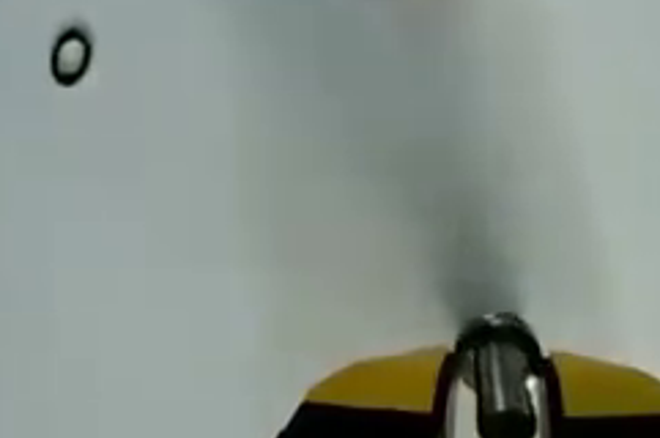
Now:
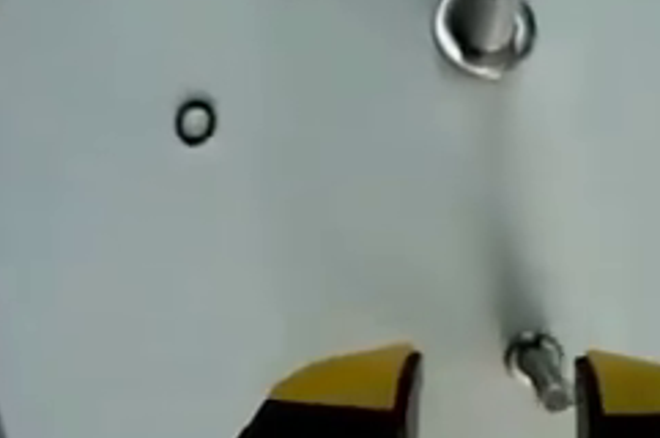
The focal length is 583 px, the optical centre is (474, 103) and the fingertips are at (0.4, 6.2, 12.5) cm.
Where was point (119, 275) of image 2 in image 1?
[8, 245]
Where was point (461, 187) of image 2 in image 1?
[391, 97]
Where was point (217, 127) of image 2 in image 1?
[93, 59]
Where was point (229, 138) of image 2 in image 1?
[111, 70]
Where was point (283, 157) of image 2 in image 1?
[172, 85]
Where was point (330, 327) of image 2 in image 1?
[236, 296]
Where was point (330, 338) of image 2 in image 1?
[245, 308]
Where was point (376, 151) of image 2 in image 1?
[282, 66]
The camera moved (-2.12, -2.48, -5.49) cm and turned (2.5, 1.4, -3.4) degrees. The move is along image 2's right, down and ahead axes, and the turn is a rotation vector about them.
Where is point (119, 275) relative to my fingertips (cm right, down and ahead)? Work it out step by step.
Same point in image 1: (8, 245)
Lens distortion: too large to triangulate
Estimated depth ~ 19.4 cm
Right of the camera ~ -14.2 cm
Down from the camera ~ 6.9 cm
From the fingertips = (right, down, depth) - fingertips = (-14.2, 6.9, 19.4) - (0.4, 6.2, 12.5) = (-14.6, 0.7, 6.9) cm
Between the fingers? no
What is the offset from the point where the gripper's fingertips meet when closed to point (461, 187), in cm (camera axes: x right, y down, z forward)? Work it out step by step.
Same point in image 1: (391, 97)
Lens distortion: small
Corrected for the turn = (391, 97) rotated by (-2.5, -1.4, 3.4) degrees = (376, 117)
Disparity in x = 376 - 461 = -85 px
Pixels from centre = 376 - 474 = -98 px
Depth = (focal length * move right - pixels from centre * move ahead) / disparity = (583 * (-2.12) - (-98) * (-5.49)) / (-85) = (-1235.96 - 538.02) / (-85) = -1773.98 / (-85) = 20.9 cm
Right of the camera = (x - centre x) * depth / focal length = (461 - 474) * 20.9 / 583 = -0.5 cm
Down from the camera = (y - centre y) * depth / focal length = (187 - 103) * 20.9 / 583 = 3.0 cm
From the fingertips = (right, down, depth) - fingertips = (-0.5, 3.0, 20.9) - (0.4, 6.2, 12.5) = (-0.9, -3.2, 8.4) cm
Between the fingers? no
